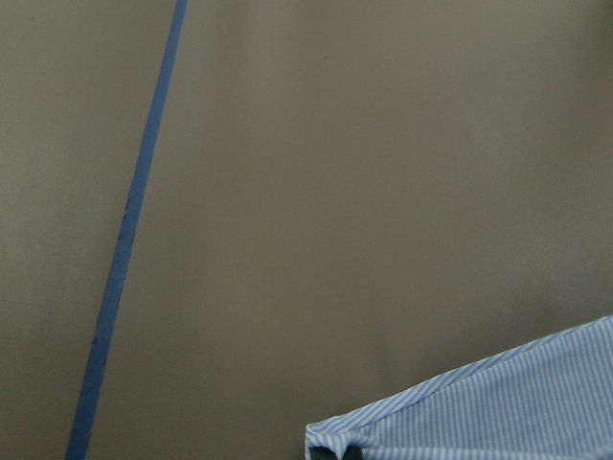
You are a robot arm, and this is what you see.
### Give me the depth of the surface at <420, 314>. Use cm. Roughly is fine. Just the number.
22

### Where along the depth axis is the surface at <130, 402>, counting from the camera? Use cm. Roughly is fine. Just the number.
21

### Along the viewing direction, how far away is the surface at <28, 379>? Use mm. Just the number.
223

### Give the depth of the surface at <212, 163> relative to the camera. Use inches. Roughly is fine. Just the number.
11

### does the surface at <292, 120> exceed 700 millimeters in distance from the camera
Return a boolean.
False

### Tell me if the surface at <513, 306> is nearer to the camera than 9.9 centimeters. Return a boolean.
False

